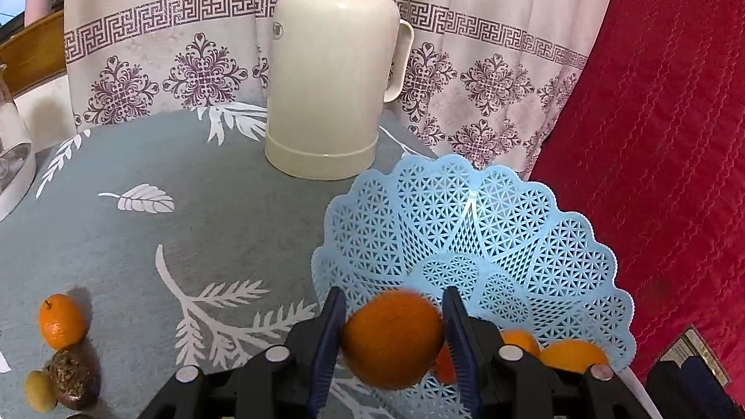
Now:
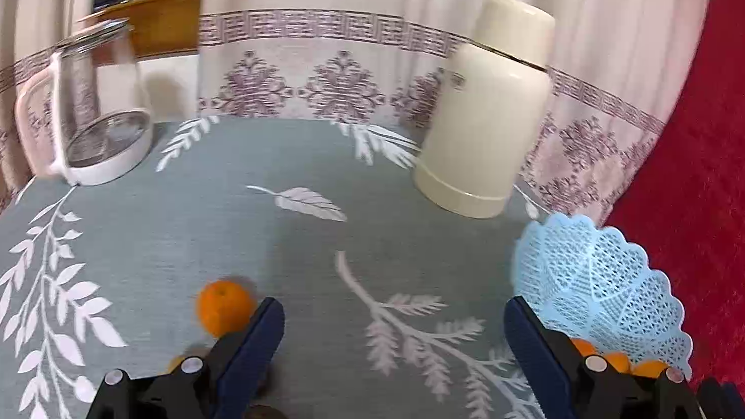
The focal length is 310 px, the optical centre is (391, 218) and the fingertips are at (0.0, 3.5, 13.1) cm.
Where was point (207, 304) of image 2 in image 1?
[43, 320]
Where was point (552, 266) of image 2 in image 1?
[417, 223]
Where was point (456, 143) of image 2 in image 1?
[289, 98]
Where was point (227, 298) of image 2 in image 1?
[54, 310]
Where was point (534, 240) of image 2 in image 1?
[379, 193]
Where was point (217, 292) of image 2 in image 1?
[47, 307]
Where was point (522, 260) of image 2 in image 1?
[356, 220]
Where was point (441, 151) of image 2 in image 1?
[277, 112]
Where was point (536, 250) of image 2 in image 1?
[385, 206]
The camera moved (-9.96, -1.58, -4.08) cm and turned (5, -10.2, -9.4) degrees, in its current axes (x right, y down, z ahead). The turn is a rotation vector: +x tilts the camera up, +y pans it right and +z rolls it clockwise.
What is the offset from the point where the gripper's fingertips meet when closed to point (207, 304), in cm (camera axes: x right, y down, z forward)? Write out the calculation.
Match in image 1: (43, 320)
Lens distortion: too large to triangulate
Estimated depth ≈ 16.5 cm
Right of the camera ≈ -11.6 cm
Down from the camera ≈ 5.4 cm
Offset = (right, down, depth) − fingertips = (-11.6, 5.4, 16.5) − (0.0, 3.5, 13.1) = (-11.6, 1.9, 3.4) cm
Between the fingers? no
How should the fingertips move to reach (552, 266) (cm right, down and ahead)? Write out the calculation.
Match in image 1: (417, 223)
Lens distortion: too large to triangulate
Estimated depth ≈ 27.5 cm
Right of the camera ≈ 16.0 cm
Down from the camera ≈ 4.8 cm
Offset = (right, down, depth) − fingertips = (16.0, 4.8, 27.5) − (0.0, 3.5, 13.1) = (16.0, 1.3, 14.4) cm
Between the fingers? no
